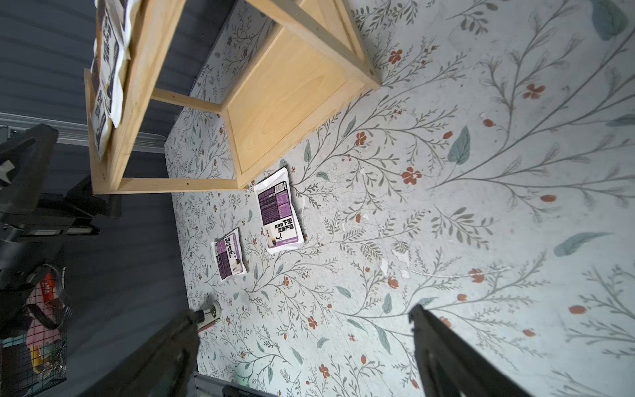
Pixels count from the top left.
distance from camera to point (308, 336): 35.2 cm
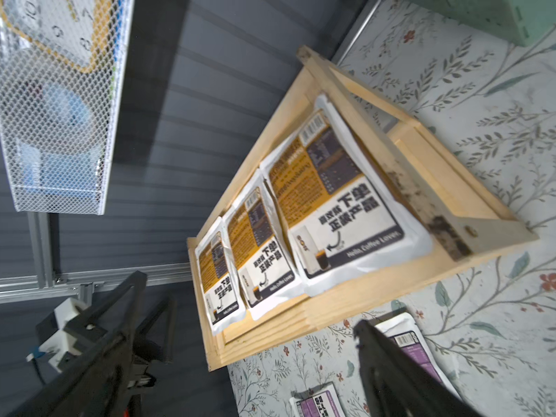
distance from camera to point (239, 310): 26.7 cm
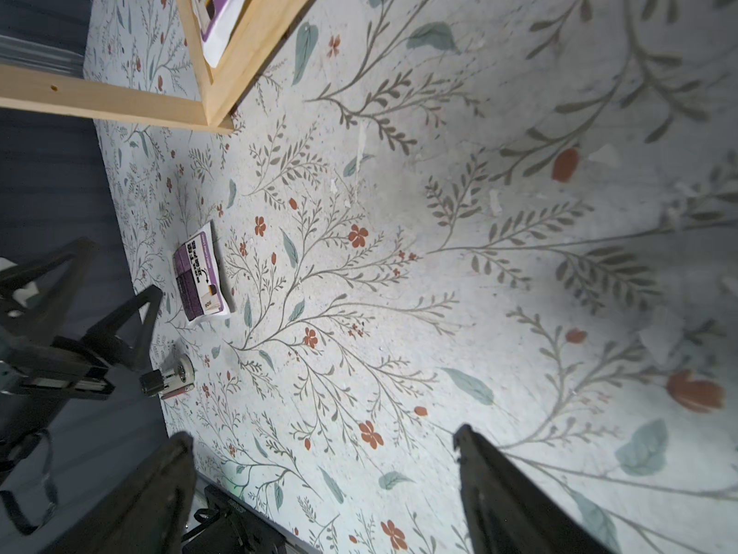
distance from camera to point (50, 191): 49.3 cm
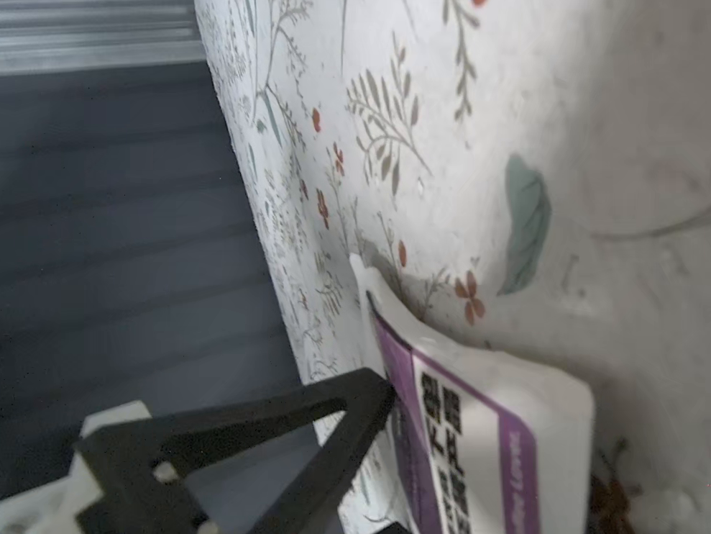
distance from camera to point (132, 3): 60.1 cm
